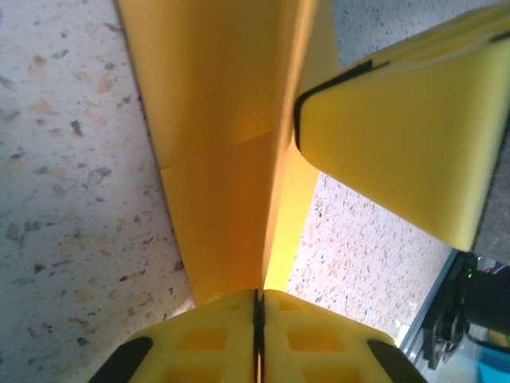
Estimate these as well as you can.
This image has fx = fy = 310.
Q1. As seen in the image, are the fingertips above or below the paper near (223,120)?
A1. below

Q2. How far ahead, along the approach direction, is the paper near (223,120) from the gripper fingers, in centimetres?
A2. about 2.0 cm

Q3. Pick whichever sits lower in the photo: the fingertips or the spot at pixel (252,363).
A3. the spot at pixel (252,363)

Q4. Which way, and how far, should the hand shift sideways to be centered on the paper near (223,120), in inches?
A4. left 0.4 in

